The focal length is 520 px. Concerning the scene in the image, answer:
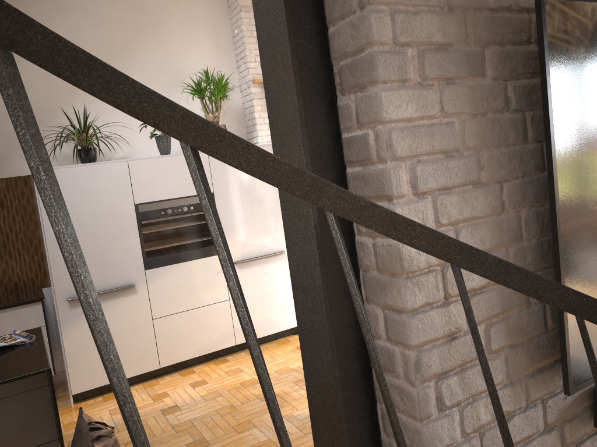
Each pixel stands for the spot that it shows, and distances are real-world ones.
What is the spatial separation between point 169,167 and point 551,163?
404 cm

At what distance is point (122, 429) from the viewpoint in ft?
12.4

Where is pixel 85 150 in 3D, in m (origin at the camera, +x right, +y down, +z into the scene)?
(-1.91, -0.46, 4.62)

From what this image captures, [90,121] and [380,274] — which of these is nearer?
[380,274]

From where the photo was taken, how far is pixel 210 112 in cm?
532

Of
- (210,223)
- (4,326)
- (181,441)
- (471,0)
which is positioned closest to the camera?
(210,223)

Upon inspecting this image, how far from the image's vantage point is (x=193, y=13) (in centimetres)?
565

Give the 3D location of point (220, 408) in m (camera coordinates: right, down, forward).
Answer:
(-0.59, 1.57, 3.91)

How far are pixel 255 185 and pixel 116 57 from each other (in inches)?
76.4

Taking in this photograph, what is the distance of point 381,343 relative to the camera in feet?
3.46

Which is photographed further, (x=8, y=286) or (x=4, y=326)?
(x=8, y=286)

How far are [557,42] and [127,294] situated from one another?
4181mm

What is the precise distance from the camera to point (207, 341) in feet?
16.0

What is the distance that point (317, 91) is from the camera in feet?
3.50

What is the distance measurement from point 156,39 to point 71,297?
279 centimetres

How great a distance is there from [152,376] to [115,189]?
1.73 m

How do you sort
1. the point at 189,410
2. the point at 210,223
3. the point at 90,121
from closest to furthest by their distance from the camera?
the point at 210,223, the point at 189,410, the point at 90,121

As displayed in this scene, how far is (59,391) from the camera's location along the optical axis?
4.71 metres

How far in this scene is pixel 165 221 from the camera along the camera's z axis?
4.69 meters

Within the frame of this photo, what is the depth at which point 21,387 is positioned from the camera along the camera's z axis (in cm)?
275

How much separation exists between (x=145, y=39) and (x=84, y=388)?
344 cm

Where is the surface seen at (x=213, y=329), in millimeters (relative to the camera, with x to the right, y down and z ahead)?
(-805, 1212, 4902)

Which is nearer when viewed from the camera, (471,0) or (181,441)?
(471,0)
